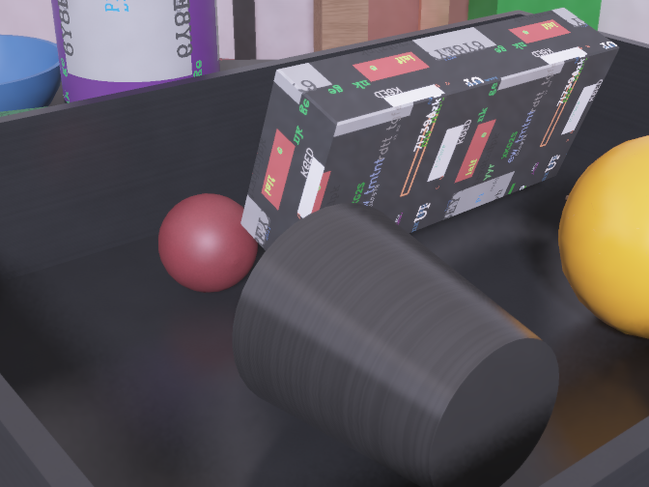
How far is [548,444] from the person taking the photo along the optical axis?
0.326 metres

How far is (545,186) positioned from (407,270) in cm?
25.5

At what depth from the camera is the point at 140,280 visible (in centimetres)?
42.8

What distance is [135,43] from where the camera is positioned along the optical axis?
1.616ft

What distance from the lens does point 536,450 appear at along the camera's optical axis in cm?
32.3

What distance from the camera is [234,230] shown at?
398mm

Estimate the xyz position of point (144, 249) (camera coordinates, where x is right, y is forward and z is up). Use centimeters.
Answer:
(-8.5, 45.4, -0.3)

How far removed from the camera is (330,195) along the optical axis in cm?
36.1

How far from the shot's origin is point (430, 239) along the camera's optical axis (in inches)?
18.29

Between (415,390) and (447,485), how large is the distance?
3.1 centimetres

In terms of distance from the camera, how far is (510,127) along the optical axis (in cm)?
41.8

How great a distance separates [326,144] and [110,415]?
12.4 centimetres

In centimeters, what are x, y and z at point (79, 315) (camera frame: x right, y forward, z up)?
(-10.2, 40.2, -3.0)

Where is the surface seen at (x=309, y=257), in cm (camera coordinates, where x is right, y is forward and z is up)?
(-0.5, 29.8, -0.4)

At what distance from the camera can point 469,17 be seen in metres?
2.637

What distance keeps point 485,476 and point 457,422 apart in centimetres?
3.0
